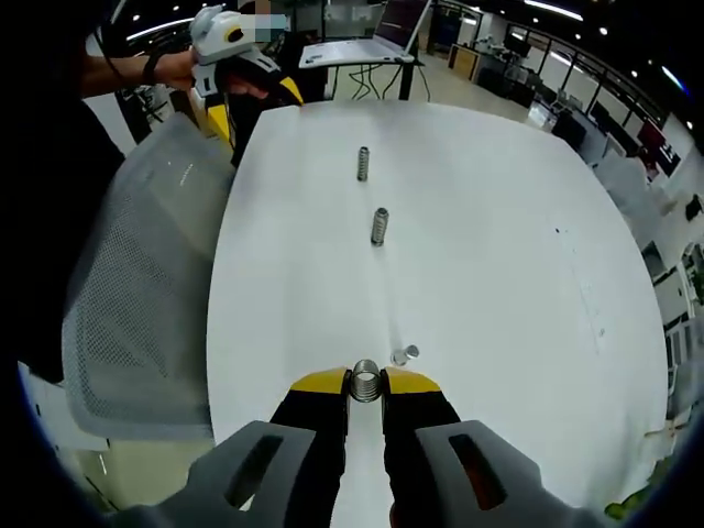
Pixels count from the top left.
Query: Check whether the bare pin @ 405,353 lies at a greater depth than the spring @ 365,381.
a. Yes b. No
Result: a
Query: Check whether the point at 387,196 lies at a greater depth than the point at 253,386.
a. Yes b. No
Result: a
Query: Check whether the point at 251,371 lies at a greater depth than the point at 427,274.
a. Yes b. No
Result: b
Query: Check whether the point at 394,227 lies at a greater depth than the point at 282,153.
a. No b. Yes
Result: a
Query: Distance of the point at 284,189 from the lens?
a. 12 centimetres b. 33 centimetres c. 54 centimetres d. 20 centimetres
Result: b
Query: What's the spatial distance between the point at 427,274 and the point at 394,227?
a. 8 centimetres b. 4 centimetres c. 2 centimetres d. 16 centimetres
Result: a
